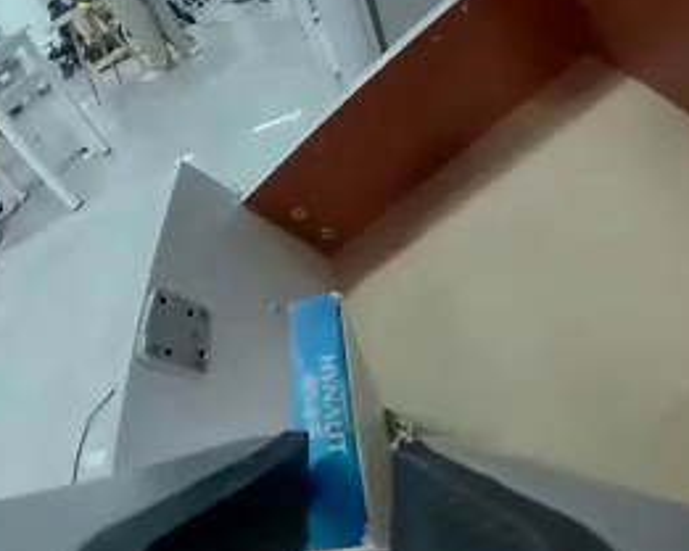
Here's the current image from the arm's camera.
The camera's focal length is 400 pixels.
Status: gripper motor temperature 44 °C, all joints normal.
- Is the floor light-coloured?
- Yes, it is pale.
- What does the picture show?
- A wrist or hand-held camera view of dark gripper fingers around a blue item with white lettering, inside an open wooden compartment with reddish-brown and white sides, above a pale floor.
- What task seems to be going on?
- Picking up or placing a blue item
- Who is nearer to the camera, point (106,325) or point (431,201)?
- point (431,201)
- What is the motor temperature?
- 44 °C
